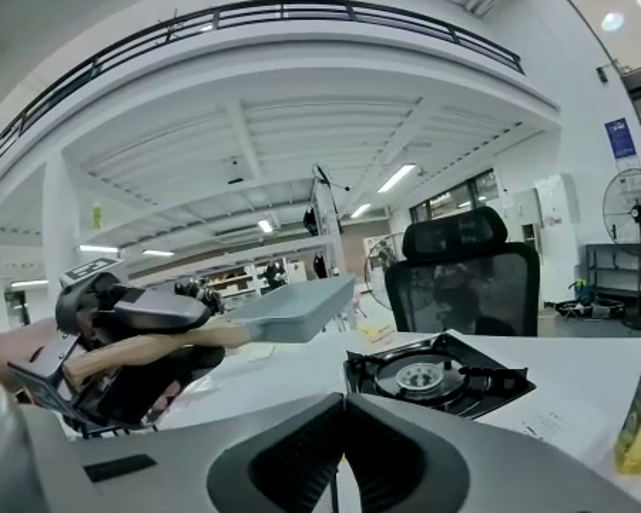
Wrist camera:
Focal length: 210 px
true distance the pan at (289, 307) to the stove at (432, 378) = 0.9 feet
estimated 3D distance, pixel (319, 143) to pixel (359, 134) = 1.8 feet
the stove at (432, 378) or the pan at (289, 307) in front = the stove
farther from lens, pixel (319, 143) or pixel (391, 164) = pixel (391, 164)
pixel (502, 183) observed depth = 9.3 feet
